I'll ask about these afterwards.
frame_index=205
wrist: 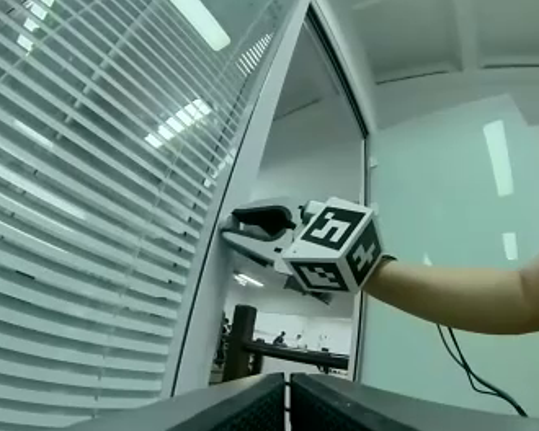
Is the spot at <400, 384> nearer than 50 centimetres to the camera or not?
no
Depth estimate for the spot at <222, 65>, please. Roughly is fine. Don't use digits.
forty-three centimetres
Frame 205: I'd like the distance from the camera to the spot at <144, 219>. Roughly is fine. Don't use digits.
twenty-nine centimetres
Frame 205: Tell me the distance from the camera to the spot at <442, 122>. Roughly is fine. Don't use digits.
one hundred seventeen centimetres
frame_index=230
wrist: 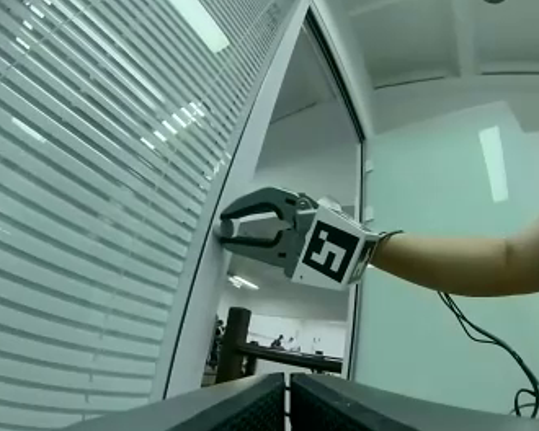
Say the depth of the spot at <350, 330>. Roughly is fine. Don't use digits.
ninety-six centimetres
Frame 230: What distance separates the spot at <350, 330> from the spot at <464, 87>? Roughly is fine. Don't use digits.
two hundred forty-two centimetres
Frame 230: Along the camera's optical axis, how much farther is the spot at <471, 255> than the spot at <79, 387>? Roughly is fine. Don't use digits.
seven centimetres
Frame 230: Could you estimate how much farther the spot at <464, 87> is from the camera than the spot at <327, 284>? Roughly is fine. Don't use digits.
one hundred fifty-nine centimetres
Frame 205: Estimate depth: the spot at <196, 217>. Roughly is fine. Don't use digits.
thirty-four centimetres
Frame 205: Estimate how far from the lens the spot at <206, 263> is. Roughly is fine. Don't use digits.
thirty-two centimetres
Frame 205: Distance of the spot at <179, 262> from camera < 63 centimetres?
yes
